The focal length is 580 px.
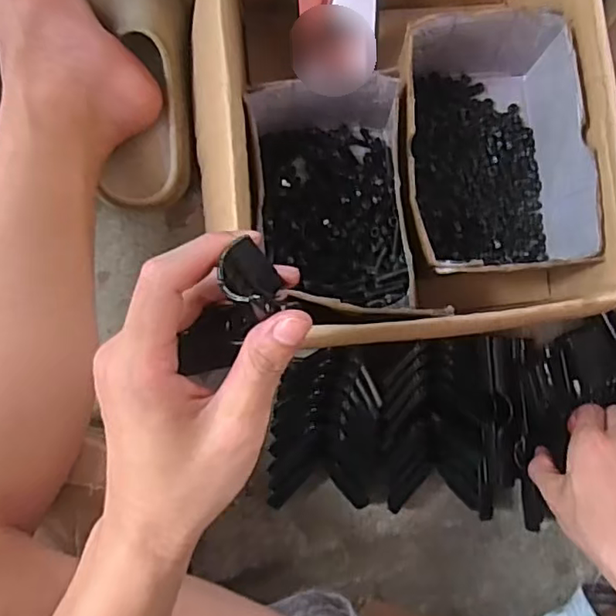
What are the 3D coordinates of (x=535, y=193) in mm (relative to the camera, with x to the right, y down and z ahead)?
(218, -110, 532)

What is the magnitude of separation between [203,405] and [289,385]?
0.221 m

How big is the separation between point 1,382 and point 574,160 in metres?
0.452

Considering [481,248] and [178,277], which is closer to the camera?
[178,277]

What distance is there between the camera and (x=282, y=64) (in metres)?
0.574

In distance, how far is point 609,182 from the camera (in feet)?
1.413

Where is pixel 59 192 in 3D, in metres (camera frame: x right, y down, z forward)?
(-0.177, -0.084, 0.429)

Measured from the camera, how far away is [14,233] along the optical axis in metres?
0.405

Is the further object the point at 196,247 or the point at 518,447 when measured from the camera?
the point at 518,447

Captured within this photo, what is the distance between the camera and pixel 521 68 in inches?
20.61

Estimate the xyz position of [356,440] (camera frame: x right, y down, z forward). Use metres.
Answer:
(0.041, 0.109, 0.483)

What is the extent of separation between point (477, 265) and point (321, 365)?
0.487 ft

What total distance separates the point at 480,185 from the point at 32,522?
441 millimetres

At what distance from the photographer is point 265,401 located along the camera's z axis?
0.846 feet

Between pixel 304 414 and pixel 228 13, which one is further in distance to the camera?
pixel 304 414

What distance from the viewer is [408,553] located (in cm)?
54.4

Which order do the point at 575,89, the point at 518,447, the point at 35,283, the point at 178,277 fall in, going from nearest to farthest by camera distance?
the point at 178,277 → the point at 35,283 → the point at 575,89 → the point at 518,447

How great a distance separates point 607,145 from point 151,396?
1.273ft

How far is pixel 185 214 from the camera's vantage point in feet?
1.795

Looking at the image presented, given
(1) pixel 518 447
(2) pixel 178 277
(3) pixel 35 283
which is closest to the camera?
(2) pixel 178 277

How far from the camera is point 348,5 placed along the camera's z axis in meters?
0.469

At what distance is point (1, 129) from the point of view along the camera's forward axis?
1.421ft

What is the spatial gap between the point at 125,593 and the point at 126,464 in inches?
2.18
